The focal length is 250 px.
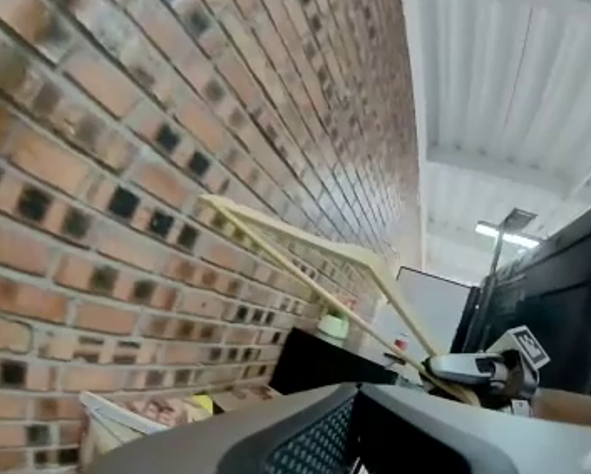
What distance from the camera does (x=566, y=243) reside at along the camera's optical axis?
0.464 meters

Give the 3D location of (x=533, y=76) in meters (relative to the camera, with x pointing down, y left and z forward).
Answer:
(-1.110, -1.441, 1.034)

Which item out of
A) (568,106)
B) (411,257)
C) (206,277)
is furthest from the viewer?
(411,257)

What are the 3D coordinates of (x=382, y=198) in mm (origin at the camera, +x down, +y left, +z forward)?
(-222, -476, 1340)

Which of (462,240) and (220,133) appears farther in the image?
(462,240)

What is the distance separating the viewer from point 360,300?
1.533 m

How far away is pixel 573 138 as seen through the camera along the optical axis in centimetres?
112.5

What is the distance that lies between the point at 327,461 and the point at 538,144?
2481mm

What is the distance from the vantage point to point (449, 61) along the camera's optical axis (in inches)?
53.05

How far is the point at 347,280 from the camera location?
1.236 m

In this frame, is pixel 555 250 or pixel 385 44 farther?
pixel 385 44

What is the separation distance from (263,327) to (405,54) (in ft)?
4.621

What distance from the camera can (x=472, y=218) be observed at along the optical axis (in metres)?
2.809

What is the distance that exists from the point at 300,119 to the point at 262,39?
0.734 feet

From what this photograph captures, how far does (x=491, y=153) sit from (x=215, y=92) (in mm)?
2390

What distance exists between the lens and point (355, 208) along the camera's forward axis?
3.558ft

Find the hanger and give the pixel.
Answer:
(307, 252)

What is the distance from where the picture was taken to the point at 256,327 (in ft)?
2.389
